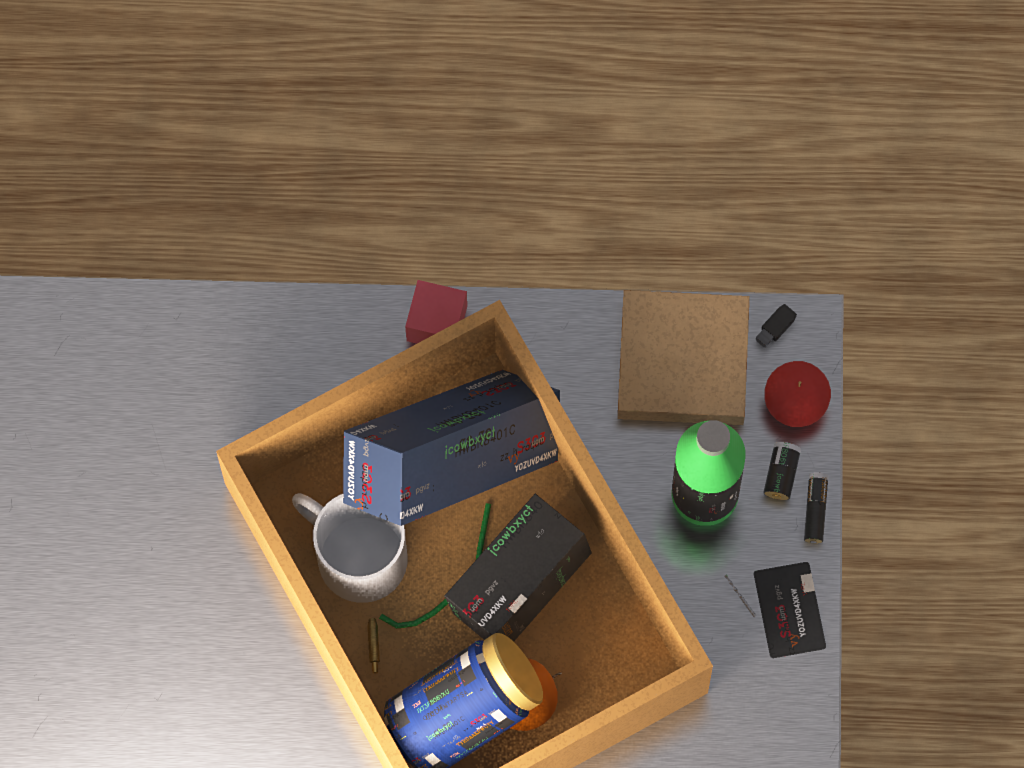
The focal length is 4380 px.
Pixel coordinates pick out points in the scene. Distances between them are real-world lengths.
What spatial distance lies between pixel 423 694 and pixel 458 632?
14.8cm

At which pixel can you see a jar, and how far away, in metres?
(463,703), 3.965 metres

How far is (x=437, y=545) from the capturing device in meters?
4.144

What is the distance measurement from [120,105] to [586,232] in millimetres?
564

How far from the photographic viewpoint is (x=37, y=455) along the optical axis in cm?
417.3

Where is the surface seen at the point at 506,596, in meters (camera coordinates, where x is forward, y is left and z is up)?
(4.049, 0.005, -0.197)

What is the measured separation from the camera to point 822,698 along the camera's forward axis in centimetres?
410.4

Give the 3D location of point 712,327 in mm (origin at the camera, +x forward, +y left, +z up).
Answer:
(4173, -191, 54)

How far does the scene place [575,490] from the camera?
4.158 metres

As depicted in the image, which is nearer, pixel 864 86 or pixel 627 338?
pixel 627 338

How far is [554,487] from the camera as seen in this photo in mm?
4159

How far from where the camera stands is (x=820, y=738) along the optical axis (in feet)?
13.431

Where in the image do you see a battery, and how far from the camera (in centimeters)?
(816, 507), 413.6 centimeters

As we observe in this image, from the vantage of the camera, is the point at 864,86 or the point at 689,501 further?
the point at 864,86

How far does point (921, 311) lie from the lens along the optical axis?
197.96 inches

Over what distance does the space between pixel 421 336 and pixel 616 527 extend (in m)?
0.293

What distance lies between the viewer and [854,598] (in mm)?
4936

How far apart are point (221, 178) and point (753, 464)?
111.7cm
